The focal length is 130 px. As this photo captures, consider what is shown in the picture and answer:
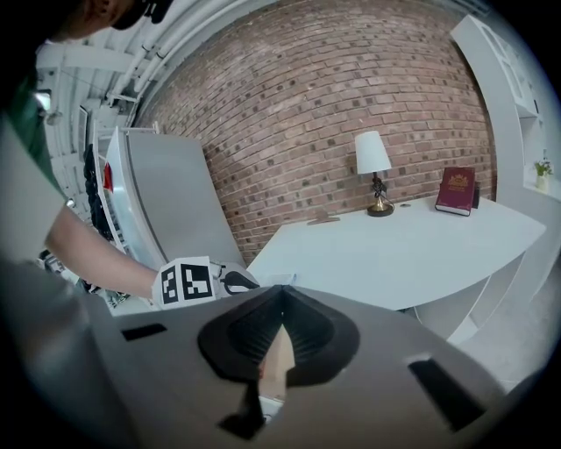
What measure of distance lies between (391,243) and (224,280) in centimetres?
48.3

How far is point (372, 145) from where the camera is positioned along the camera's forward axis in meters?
0.452

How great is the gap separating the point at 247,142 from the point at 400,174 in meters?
0.925

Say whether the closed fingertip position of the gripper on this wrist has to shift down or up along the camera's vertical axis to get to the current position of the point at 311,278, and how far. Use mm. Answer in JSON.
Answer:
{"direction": "down", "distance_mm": 114}

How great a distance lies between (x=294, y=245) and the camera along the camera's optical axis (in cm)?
56.7

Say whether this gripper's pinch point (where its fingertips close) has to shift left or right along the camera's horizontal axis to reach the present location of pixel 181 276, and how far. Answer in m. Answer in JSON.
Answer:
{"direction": "left", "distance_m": 0.124}

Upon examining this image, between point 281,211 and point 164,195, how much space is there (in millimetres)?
670

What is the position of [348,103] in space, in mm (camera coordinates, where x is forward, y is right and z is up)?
(526, 354, 620)

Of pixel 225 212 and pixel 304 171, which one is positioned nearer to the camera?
pixel 304 171

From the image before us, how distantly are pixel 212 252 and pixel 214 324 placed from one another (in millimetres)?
820

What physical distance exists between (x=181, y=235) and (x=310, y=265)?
0.632 meters

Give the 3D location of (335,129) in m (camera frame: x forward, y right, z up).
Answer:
(0.601, 0.284, 0.480)

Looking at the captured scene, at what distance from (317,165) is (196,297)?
2.466 feet

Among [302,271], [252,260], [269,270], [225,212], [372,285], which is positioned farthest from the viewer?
[252,260]

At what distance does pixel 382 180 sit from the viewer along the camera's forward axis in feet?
2.016

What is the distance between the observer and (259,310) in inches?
2.69

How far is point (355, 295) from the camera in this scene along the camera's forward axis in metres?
0.248

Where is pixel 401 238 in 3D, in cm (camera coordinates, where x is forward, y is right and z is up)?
(35.2, 40.1, -6.4)

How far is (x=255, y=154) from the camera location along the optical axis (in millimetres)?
772

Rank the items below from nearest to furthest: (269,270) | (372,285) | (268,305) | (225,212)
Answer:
(268,305) < (372,285) < (269,270) < (225,212)

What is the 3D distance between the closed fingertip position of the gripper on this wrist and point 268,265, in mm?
390

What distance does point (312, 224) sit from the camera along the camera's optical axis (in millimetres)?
729

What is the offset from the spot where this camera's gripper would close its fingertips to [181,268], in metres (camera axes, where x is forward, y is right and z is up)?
(0.039, -0.127, -0.014)

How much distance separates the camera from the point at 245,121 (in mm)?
712

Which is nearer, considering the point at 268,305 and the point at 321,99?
the point at 268,305

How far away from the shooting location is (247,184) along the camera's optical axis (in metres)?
0.856

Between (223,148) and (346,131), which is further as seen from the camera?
(223,148)
